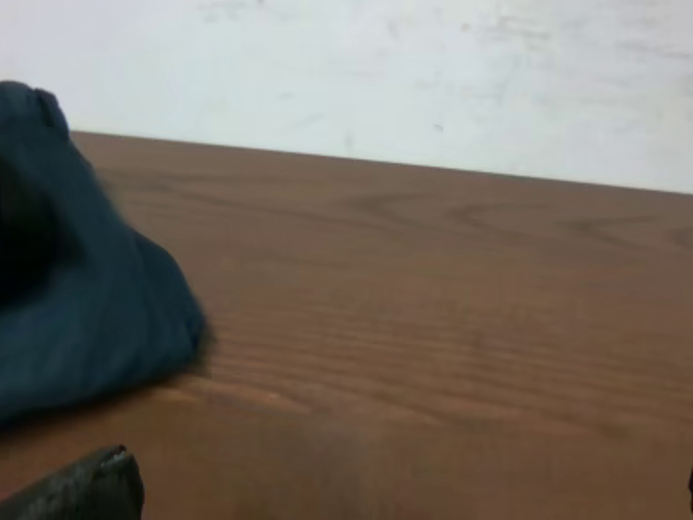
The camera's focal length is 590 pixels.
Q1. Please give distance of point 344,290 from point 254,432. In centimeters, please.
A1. I'd say 13.7 centimetres.

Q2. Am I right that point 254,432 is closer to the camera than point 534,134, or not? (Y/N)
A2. Y.

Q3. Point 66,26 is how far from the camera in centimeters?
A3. The camera is 60.3 centimetres from point 66,26.

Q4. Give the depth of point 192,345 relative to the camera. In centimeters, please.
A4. It's roughly 34.1 centimetres from the lens.

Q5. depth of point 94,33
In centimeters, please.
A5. Roughly 60.2 centimetres.

